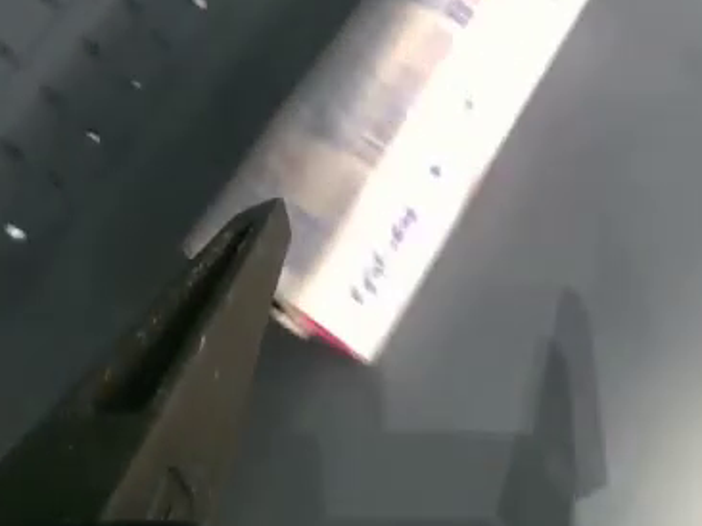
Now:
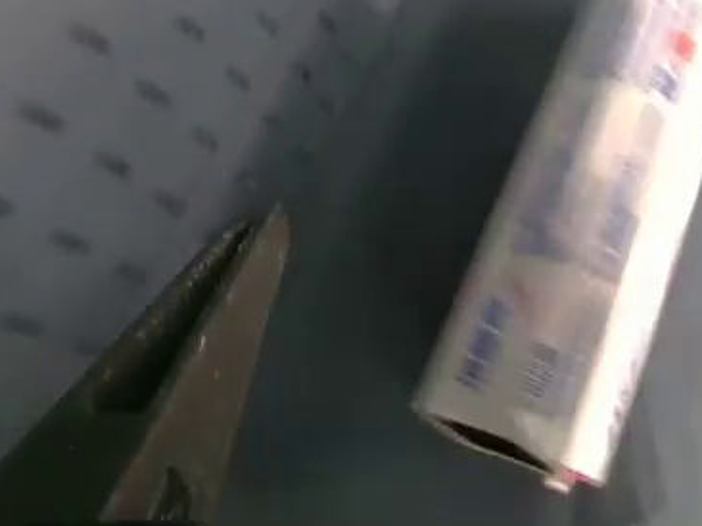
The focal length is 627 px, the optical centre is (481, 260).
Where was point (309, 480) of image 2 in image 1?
[117, 330]
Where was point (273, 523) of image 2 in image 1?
[77, 363]
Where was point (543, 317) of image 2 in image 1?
[307, 187]
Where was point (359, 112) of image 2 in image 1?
[229, 14]
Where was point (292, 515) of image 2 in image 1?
[96, 358]
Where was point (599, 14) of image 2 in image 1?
out of view
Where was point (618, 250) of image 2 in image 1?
[382, 140]
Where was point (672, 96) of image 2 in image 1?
[461, 22]
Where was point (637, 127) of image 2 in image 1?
[427, 44]
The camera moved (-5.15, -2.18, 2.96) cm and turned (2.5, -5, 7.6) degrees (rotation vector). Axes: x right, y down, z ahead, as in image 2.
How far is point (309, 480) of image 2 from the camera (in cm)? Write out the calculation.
Match in image 1: (117, 330)
Lens distortion: small
Without the rotation = (117, 330) rotated by (-2.5, 5, -7.6) degrees = (198, 396)
Shift in x = 198 - 309 = -111 px
Pixels from centre = 198 - 481 = -283 px
Depth = (focal length * move right - pixels from centre * move ahead) / shift = (627 * (-5.15) - (-283) * 2.96) / (-111) = (-3229.05 - (-837.68)) / (-111) = -2391.37 / (-111) = 21.5 cm
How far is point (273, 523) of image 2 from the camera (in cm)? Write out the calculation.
Match in image 1: (77, 363)
Lens distortion: small
Without the rotation = (77, 363) rotated by (-2.5, 5, -7.6) degrees = (165, 433)
Shift in x = 165 - 273 = -108 px
Pixels from centre = 165 - 481 = -316 px
Depth = (focal length * move right - pixels from centre * move ahead) / shift = (627 * (-5.15) - (-316) * 2.96) / (-108) = (-3229.05 - (-935.36)) / (-108) = -2293.69 / (-108) = 21.2 cm
